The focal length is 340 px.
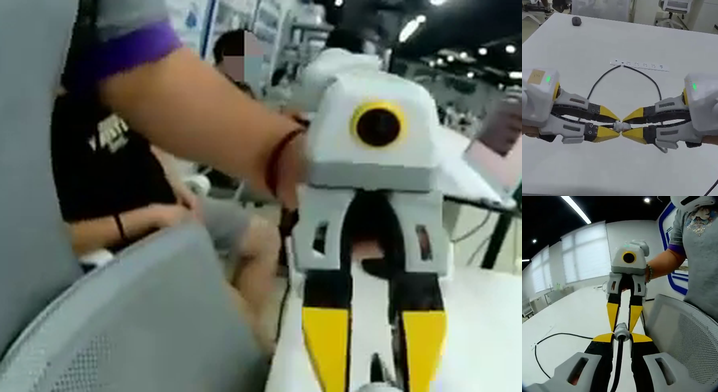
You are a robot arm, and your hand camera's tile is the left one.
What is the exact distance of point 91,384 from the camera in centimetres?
18.7

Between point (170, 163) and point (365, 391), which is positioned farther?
point (170, 163)

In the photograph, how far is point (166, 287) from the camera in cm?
26.7

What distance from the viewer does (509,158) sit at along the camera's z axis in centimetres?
51.8

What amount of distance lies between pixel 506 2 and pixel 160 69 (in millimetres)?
4200

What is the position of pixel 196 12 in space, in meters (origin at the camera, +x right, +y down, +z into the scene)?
(-0.457, -1.093, 1.798)

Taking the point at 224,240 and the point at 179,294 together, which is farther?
the point at 224,240

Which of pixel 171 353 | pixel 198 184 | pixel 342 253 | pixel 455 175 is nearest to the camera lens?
pixel 342 253

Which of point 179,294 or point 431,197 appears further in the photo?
point 179,294

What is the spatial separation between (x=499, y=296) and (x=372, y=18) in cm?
117.9

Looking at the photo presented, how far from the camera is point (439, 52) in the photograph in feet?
15.16

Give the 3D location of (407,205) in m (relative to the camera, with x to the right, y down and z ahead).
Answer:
(0.083, 0.004, 0.181)

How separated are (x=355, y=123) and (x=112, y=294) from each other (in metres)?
0.20

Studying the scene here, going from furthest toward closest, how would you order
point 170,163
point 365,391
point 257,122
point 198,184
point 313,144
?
1. point 198,184
2. point 170,163
3. point 257,122
4. point 313,144
5. point 365,391

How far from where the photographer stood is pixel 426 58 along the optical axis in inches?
189.61

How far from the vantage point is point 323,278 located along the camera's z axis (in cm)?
15.3

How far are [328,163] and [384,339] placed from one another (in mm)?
290

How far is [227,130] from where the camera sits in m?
0.30

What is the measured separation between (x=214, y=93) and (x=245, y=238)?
843 millimetres

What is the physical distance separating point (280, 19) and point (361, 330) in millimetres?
3512

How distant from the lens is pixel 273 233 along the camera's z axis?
1.18m

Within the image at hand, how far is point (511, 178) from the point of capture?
0.49 metres

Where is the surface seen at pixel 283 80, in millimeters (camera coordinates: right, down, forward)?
(193, -1392, 3956)
